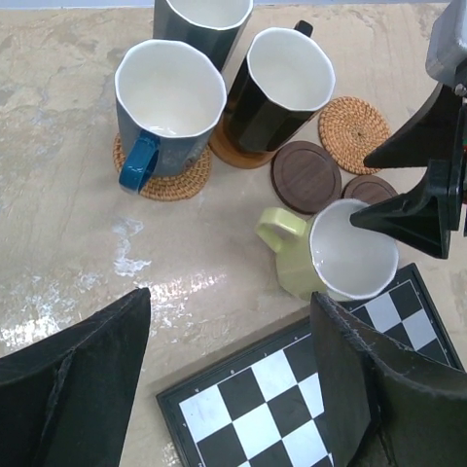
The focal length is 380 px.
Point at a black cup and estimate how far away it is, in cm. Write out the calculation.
Position in the image: (288, 79)
Edges: (229, 131), (316, 44)
Size in pixels = sqrt((316 - 229)^2 + (131 - 44)^2) = 123 px
Physical size: about 11.2 cm
Distance from the camera = focal length * physical size / size in pixels = 380 * 11.2 / 123 = 34.6 cm
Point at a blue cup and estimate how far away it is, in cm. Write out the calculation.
Position in the image: (169, 96)
Edges: (117, 118), (221, 112)
Size in pixels = sqrt((221 - 117)^2 + (118 - 112)^2) = 104 px
Physical size: about 7.7 cm
Distance from the camera = focal length * physical size / size in pixels = 380 * 7.7 / 104 = 28.1 cm
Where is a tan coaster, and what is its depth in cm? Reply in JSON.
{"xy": [233, 151], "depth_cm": 41.3}
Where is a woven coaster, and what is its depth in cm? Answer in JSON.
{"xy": [166, 184], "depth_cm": 38.2}
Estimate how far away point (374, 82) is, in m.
0.519
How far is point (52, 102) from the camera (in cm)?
36.9
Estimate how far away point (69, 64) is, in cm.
38.4
